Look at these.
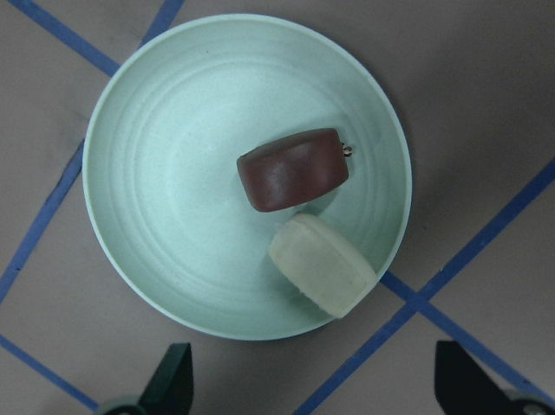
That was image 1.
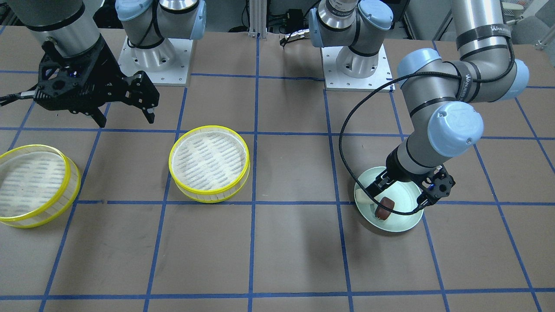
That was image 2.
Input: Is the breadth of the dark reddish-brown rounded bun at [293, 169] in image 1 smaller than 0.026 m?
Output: No.
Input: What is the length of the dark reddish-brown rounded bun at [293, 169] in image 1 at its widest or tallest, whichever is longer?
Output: It's 0.067 m long.
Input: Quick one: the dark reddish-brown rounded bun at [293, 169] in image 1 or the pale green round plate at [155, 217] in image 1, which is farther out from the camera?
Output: My answer is the pale green round plate.
